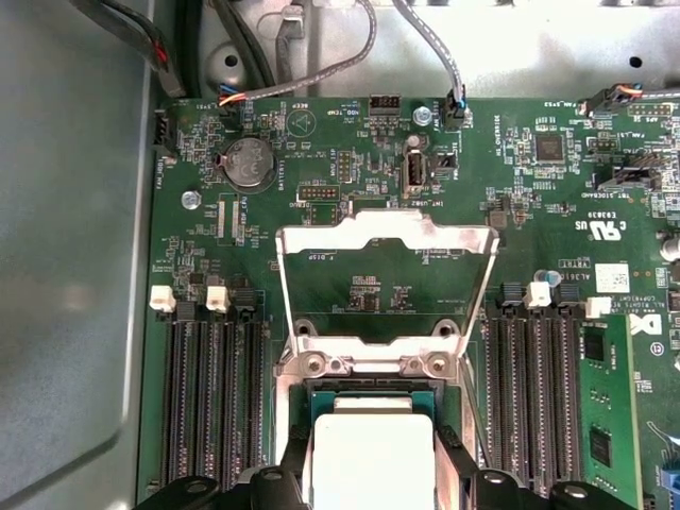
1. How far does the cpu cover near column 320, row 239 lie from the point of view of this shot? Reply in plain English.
The cpu cover near column 320, row 239 sits 118 millimetres from the camera.
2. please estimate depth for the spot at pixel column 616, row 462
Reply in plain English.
Along the camera's viewing axis, the spot at pixel column 616, row 462 is 135 millimetres out.
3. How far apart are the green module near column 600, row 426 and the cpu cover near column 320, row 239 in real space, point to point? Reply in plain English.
Straight-line distance, the green module near column 600, row 426 to the cpu cover near column 320, row 239: 117 millimetres.
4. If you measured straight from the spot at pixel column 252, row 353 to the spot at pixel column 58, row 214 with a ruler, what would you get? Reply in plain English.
The estimated distance from the spot at pixel column 58, row 214 to the spot at pixel column 252, row 353 is 80 millimetres.
